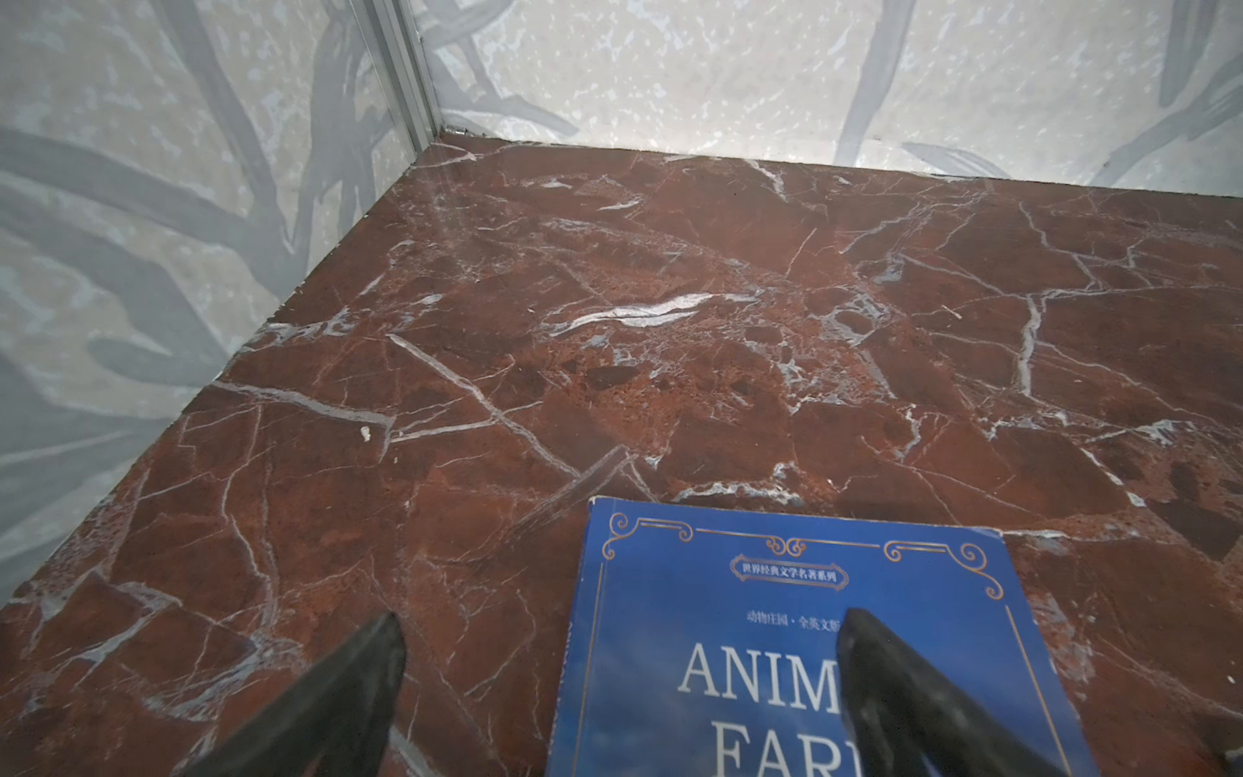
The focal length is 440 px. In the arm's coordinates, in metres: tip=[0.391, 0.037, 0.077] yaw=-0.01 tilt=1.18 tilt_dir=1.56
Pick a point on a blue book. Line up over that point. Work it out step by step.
Blue book: pixel (701, 675)
Where the gripper would land: (621, 677)
Error right in the picture: about 0.025 m
Error up in the picture: about 0.000 m
Picture right, in the arm's axes = (cos(yaw), sin(yaw)) = (cos(-0.01), sin(-0.01)) = (1.000, -0.010)
Picture up, in the arm's axes = (-sin(yaw), cos(yaw)) = (0.010, 1.000)
Move = error right * picture right + error up * picture up = 0.025 * (1.000, -0.010) + 0.000 * (0.010, 1.000) = (0.025, 0.000) m
Target = tip + move = (0.391, 0.037) + (0.025, 0.000) = (0.416, 0.037) m
Distance to move = sqrt(0.025^2 + 0.000^2) = 0.025 m
Lined up already (within 0.02 m)? 0.025 >= 0.02, so no
